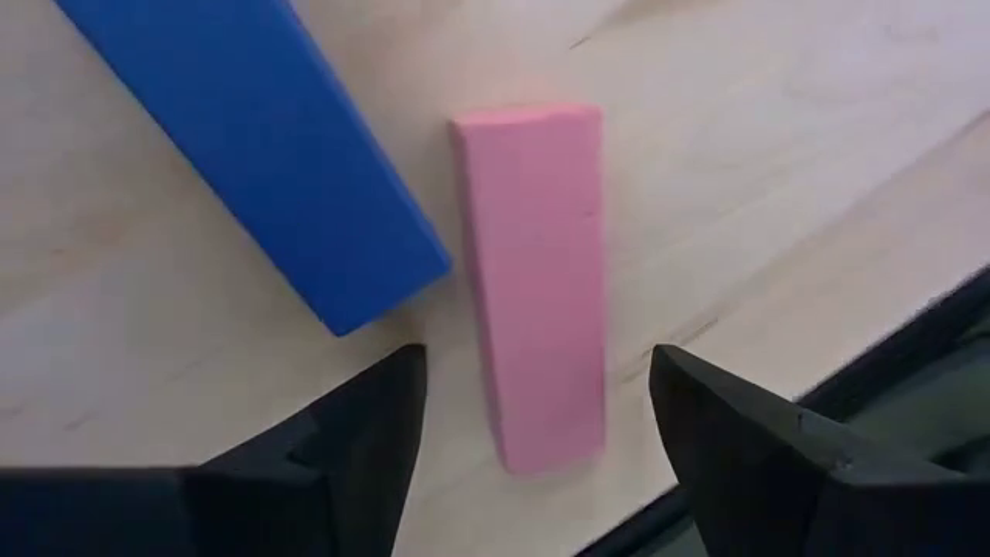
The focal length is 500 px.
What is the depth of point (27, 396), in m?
0.092
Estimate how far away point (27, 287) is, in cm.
8.5
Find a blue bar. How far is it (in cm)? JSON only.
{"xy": [256, 147], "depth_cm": 7.2}
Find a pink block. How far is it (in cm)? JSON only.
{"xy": [534, 279], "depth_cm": 9.6}
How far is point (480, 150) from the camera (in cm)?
8.4
